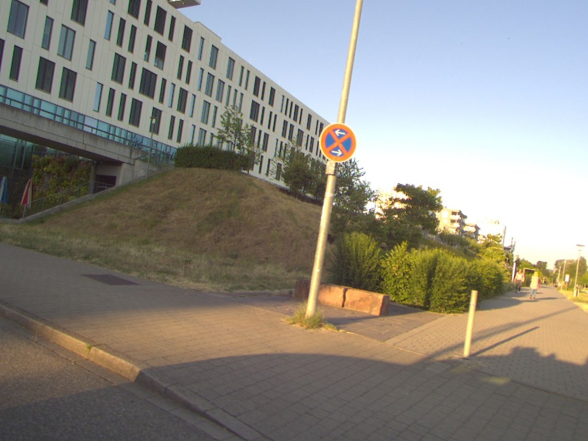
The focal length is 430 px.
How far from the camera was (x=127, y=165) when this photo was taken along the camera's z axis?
1314 inches

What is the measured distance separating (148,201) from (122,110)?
77.4 feet

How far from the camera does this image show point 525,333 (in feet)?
29.0

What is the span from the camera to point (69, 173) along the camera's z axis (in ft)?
118

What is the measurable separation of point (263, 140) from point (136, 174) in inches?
1360

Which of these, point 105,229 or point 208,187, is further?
point 208,187

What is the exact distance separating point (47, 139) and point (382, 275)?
24794mm

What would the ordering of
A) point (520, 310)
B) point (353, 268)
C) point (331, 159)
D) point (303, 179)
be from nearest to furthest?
point (331, 159) < point (353, 268) < point (520, 310) < point (303, 179)

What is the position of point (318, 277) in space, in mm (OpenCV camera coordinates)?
(909, 2028, 15759)

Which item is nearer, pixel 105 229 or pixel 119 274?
pixel 119 274

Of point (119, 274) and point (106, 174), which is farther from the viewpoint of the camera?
point (106, 174)

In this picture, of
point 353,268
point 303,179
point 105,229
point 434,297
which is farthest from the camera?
point 303,179

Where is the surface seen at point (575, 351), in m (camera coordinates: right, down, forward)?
(5.15, 2.29, 7.52)

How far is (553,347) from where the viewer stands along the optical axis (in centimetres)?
758

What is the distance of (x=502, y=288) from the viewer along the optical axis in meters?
23.2

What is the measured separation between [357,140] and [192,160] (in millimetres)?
27219

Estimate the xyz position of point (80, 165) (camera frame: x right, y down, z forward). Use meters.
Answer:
(-17.03, -4.18, 35.61)

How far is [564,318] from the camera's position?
13.8 metres

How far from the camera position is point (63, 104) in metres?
40.6

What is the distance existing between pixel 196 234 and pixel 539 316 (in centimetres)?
1528

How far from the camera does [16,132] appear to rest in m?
27.7

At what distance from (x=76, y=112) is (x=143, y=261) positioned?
35587 millimetres

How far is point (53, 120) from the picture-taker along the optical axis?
93.4 feet
